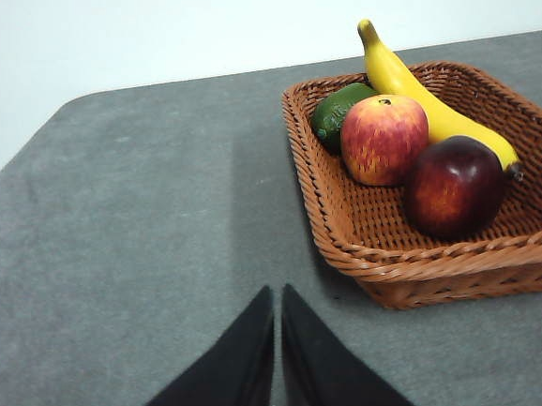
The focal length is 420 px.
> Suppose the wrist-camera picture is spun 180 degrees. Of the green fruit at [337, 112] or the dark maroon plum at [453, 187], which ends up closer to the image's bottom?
the green fruit
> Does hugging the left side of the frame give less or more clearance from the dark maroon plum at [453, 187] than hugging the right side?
more
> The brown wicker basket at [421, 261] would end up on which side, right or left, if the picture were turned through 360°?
right
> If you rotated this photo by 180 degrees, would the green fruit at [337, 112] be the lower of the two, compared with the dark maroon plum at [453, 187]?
yes
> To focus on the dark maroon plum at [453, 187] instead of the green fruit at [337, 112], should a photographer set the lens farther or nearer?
nearer
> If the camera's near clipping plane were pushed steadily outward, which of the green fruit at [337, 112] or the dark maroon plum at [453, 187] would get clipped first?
the dark maroon plum
